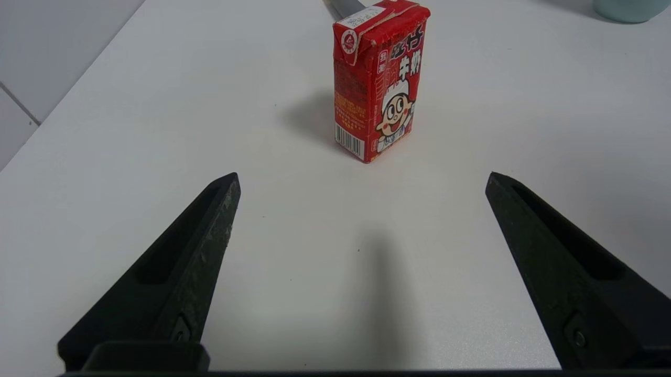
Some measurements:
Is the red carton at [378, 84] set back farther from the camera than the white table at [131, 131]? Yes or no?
no

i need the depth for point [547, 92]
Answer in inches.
12.4

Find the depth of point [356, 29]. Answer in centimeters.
20.4

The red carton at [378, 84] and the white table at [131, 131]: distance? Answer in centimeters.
23.4

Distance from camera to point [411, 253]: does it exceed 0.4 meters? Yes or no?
no

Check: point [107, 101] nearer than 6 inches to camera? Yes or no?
no

